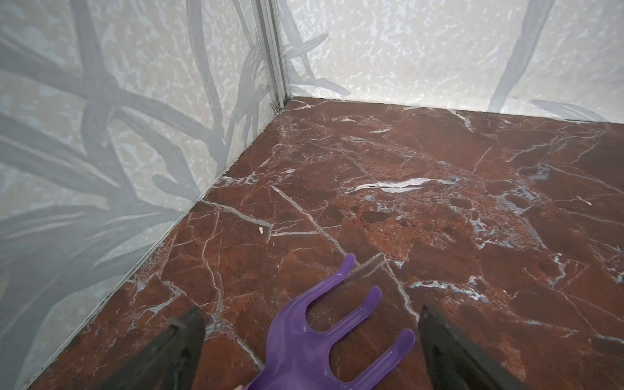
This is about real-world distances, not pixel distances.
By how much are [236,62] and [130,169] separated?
228mm

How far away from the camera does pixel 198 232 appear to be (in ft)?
0.780

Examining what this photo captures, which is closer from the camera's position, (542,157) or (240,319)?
(240,319)

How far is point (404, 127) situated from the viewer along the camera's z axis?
1.067 ft

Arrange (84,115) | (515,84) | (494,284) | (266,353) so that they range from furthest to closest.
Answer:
(515,84)
(84,115)
(494,284)
(266,353)

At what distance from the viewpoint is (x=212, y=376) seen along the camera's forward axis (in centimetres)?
15.3

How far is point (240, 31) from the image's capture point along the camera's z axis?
0.359m

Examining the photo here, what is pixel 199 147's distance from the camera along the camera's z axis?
33.2cm

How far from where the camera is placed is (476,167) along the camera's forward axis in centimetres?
25.8

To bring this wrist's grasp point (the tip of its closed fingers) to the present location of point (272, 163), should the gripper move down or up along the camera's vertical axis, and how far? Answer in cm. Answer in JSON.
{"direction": "up", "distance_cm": 9.0}

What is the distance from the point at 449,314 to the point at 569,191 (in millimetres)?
192

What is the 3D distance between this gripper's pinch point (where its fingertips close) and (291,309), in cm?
8.0

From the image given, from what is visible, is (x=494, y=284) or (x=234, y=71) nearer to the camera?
(x=494, y=284)

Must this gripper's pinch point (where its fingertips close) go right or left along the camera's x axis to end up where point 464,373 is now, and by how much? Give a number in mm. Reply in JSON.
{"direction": "right", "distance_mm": 48}

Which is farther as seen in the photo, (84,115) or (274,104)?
(274,104)

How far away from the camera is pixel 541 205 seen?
0.215m

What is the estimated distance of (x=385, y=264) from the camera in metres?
0.193

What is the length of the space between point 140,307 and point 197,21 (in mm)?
324

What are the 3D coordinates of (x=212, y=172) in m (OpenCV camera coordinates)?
(-0.163, -0.034, 0.364)

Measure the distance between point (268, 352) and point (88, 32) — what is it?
302 millimetres

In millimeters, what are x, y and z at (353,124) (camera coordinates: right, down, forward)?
(67, -102, 346)

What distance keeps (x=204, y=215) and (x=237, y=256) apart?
0.240 ft

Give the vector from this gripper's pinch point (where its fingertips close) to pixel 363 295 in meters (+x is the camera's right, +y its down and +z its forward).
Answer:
(0.044, 0.026, 0.082)

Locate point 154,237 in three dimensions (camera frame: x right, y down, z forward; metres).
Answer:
(-0.209, 0.054, 0.292)

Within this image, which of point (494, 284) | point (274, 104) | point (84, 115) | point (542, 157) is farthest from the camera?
point (274, 104)

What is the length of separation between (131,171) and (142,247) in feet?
0.305

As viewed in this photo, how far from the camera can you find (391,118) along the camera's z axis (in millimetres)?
347
